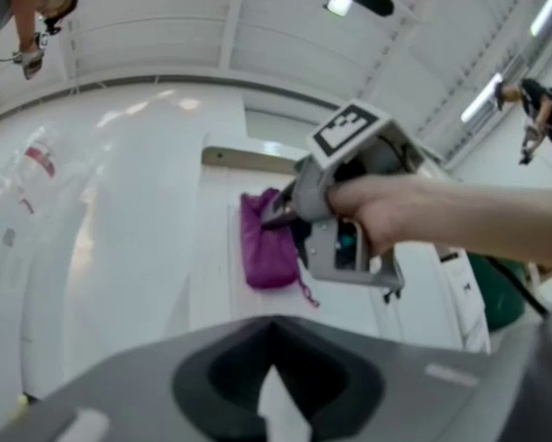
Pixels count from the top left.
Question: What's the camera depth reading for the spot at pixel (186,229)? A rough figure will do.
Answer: 72 cm

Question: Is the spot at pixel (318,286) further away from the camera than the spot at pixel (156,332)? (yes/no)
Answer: no

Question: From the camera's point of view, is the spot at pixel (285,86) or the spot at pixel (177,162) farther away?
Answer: the spot at pixel (285,86)

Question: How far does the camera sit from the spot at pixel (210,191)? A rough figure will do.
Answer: 27 cm

